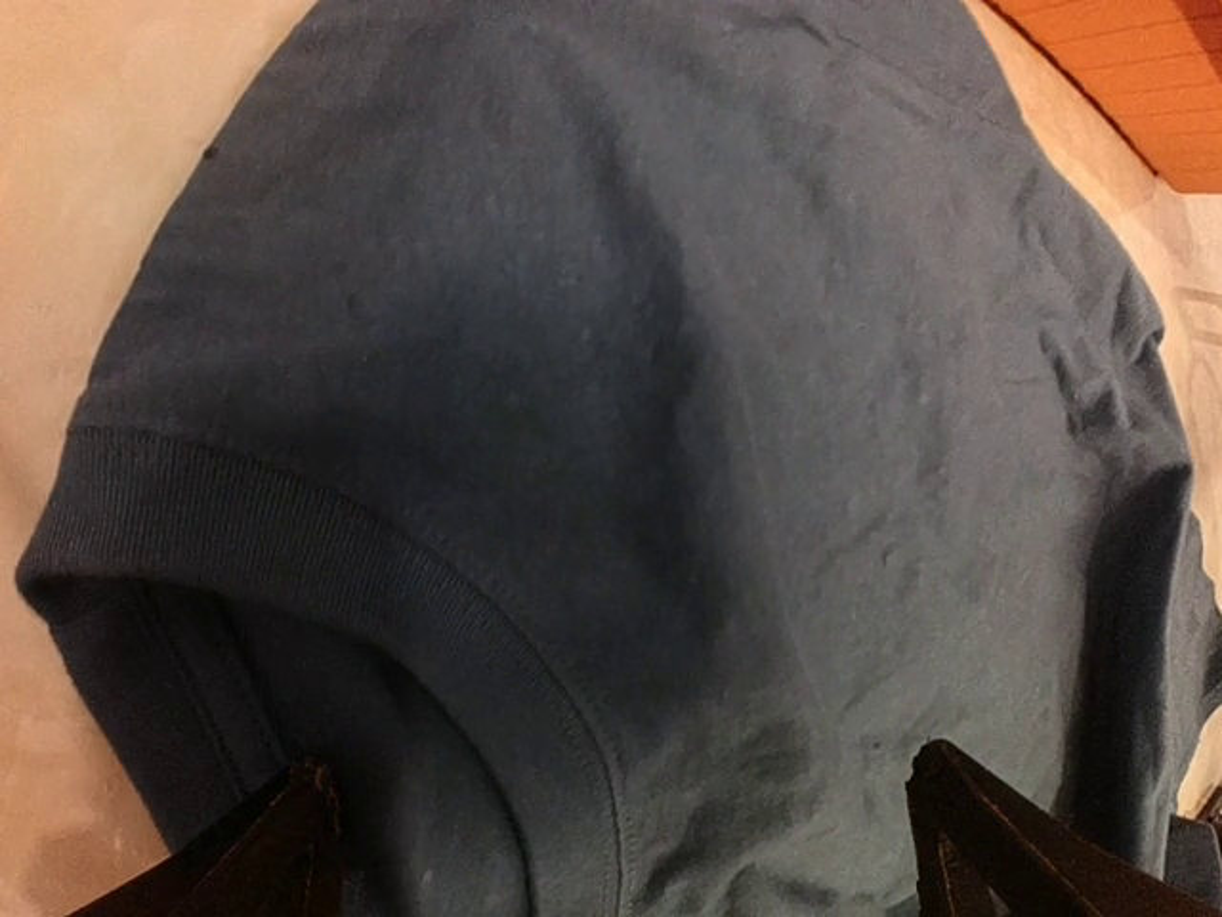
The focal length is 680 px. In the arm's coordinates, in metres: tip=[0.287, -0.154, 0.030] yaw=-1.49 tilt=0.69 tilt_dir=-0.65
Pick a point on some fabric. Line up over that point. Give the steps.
Fabric: pixel (625, 421)
Spot straight below the gripper: (566, 751)
Error right in the image ~ 0.013 m
Error up in the image ~ 0.058 m
Image right, in the arm's axes = (cos(yaw), sin(yaw)) = (cos(-1.49), sin(-1.49)) = (0.081, -0.997)
Image up, in the arm's axes = (-sin(yaw), cos(yaw)) = (0.997, 0.081)
Move = error right * image right + error up * image up = 0.013 * (0.081, -0.997) + 0.058 * (0.997, 0.081) = (0.059, -0.008) m
New position = tip + move = (0.287, -0.154) + (0.059, -0.008) = (0.346, -0.162) m
Distance to move = sqrt(0.059**2 + (-0.008)**2) = 0.060 m
Lined up already (within 0.02 m)? 0.060 >= 0.02, so no
